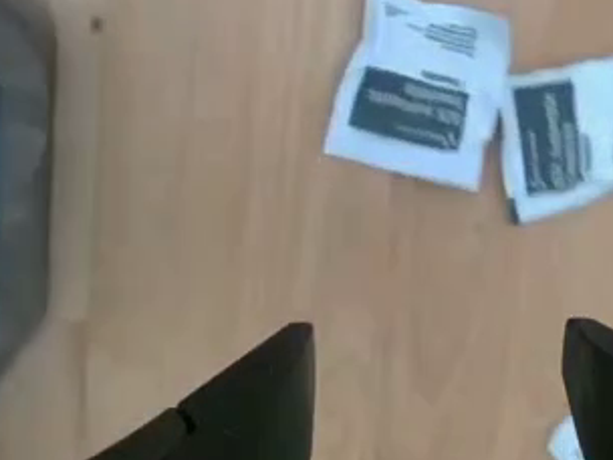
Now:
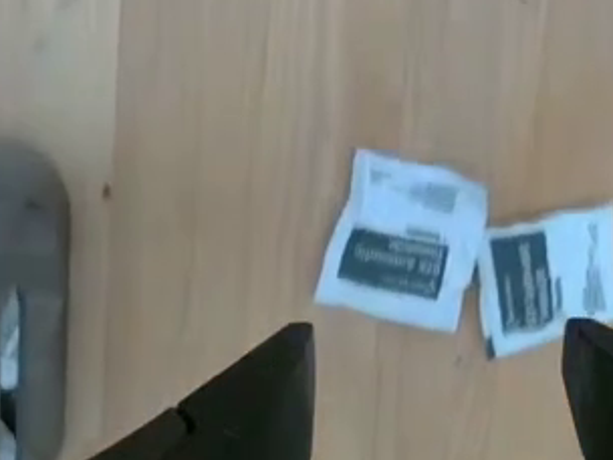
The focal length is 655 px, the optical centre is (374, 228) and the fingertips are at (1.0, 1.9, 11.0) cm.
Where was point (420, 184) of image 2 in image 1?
[438, 23]
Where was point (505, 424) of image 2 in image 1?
[529, 298]
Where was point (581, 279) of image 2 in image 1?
[612, 135]
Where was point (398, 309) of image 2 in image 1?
[414, 163]
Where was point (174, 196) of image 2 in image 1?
[171, 31]
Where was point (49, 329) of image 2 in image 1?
[30, 169]
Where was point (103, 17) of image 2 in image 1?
out of view
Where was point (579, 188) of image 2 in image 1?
[609, 37]
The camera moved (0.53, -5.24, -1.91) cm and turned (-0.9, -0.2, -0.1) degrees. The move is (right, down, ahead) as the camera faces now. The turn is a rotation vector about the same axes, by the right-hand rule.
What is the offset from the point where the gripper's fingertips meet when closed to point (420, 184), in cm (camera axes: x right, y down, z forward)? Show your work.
In image 1: (438, 23)
Lens distortion: small
With the camera's turn undone = (438, 23) rotated by (0.9, 0.2, 0.1) degrees = (441, 12)
Parallax in y = 12 − 184 = -172 px
Pixels from centre = 12 − 228 = -216 px
Depth = (focal length × move down − pixels from centre × move ahead) ÷ parallax = (655 × (-5.24) − (-216) × (-1.91)) ÷ (-172) = (-3432.2 − 412.56) ÷ (-172) = -3844.76 ÷ (-172) = 22.4 cm
Right of the camera = (x − centre x) × depth ÷ focal length = (420 − 374) × 22.4 ÷ 655 = 1.6 cm
Down from the camera = (y − centre y) × depth ÷ focal length = (184 − 228) × 22.4 ÷ 655 = -1.5 cm
From the fingertips = (right, down, depth) − fingertips = (1.6, -1.5, 22.4) − (1.0, 1.9, 11.0) = (0.6, -3.4, 11.4) cm
Between the fingers? no
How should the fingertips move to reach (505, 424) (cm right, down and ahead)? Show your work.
In image 1: (529, 298)
Lens distortion: small
With the camera's turn undone = (529, 298) rotated by (0.9, 0.2, 0.1) degrees = (531, 288)
Parallax in y = 288 − 424 = -136 px
Pixels from centre = 288 − 228 = 60 px
Depth = (focal length × move down − pixels from centre × move ahead) ÷ parallax = (655 × (-5.24) − 60 × (-1.91)) ÷ (-136) = (-3432.2 − (-114.6)) ÷ (-136) = -3317.6 ÷ (-136) = 24.4 cm
Right of the camera = (x − centre x) × depth ÷ focal length = (505 − 374) × 24.4 ÷ 655 = 4.9 cm
Down from the camera = (y − centre y) × depth ÷ focal length = (424 − 228) × 24.4 ÷ 655 = 7.3 cm
From the fingertips = (right, down, depth) − fingertips = (4.9, 7.3, 24.4) − (1.0, 1.9, 11.0) = (3.9, 5.4, 13.4) cm
Between the fingers? no
